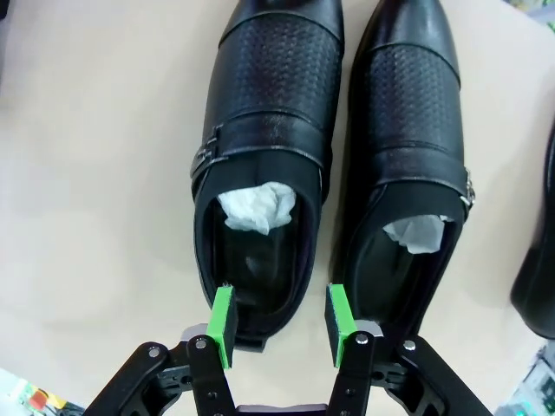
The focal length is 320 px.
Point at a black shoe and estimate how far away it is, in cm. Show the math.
Position in the image: (276, 75)
Edge pixels: (193, 163), (327, 178)
Size in pixels = sqrt((327 - 193)**2 + (178 - 163)**2) = 135 px
Physical size ~ 7.6 cm
Distance = focal length * physical size / size in pixels = 320 * 7.6 / 135 = 18.0 cm
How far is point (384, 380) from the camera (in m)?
0.098
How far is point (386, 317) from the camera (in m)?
0.221
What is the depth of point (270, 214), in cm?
20.3
